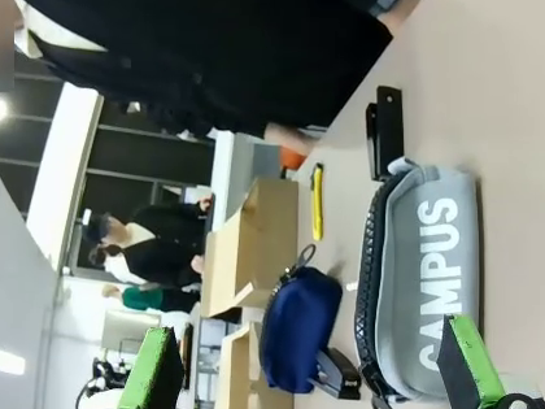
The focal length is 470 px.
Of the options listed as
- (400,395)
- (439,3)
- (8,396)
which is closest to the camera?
(400,395)

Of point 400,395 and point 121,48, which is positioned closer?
point 400,395

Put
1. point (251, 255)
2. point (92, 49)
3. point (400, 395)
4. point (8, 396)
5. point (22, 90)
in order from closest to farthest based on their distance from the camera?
1. point (400, 395)
2. point (92, 49)
3. point (251, 255)
4. point (8, 396)
5. point (22, 90)

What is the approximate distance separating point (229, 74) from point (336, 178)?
249 mm

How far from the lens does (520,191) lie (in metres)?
0.349

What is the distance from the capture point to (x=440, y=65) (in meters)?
0.496

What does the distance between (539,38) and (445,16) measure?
0.562ft

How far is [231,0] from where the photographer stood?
668 mm

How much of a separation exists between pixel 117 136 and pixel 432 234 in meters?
6.265

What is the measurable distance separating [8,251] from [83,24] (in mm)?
3800

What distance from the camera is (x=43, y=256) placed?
4969 millimetres

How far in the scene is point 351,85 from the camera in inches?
31.37

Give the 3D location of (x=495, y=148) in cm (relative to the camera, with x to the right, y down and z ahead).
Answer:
(19.8, -5.0, 38.9)

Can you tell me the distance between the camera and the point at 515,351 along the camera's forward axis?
32.5cm

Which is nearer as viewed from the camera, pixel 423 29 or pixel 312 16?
pixel 423 29

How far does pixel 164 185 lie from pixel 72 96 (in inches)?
71.58

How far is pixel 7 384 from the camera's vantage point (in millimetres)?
3668

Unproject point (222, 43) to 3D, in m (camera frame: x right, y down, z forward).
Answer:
(-0.079, -0.254, 0.716)

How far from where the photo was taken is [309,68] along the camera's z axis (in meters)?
0.765

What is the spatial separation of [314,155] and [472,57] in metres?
0.484

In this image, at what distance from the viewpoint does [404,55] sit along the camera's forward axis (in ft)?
1.925

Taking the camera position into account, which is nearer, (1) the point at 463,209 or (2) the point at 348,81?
(1) the point at 463,209

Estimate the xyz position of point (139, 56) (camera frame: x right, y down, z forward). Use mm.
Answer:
(-220, -245, 739)
